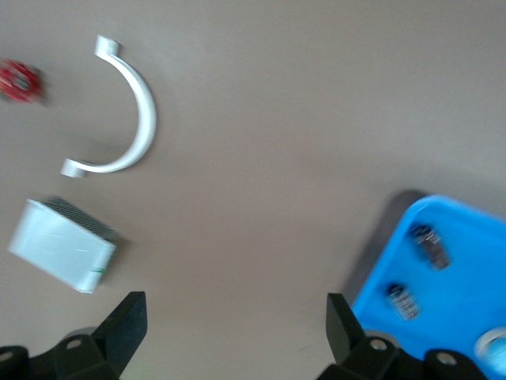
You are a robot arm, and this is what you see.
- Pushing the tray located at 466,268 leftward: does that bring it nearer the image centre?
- Yes
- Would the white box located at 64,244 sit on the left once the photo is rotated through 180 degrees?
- No
